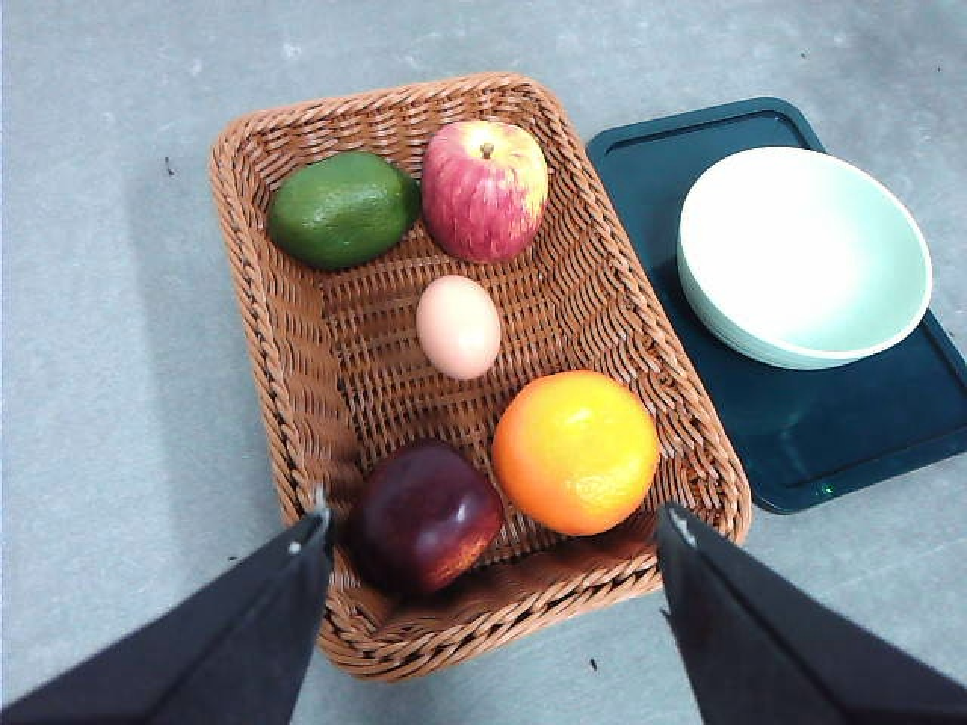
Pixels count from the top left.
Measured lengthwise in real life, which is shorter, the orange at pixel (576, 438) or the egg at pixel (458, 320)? egg
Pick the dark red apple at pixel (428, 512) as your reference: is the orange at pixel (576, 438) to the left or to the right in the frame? right
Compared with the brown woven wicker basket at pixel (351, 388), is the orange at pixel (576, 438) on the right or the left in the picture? right
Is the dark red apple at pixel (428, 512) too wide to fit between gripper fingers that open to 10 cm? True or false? False.
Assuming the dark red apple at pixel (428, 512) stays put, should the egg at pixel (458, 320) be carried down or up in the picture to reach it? down
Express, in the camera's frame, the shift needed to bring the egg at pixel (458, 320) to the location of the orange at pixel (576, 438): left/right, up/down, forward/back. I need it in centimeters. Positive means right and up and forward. [+5.5, -5.5, -4.6]
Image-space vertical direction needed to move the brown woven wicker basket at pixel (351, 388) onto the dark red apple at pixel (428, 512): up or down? down
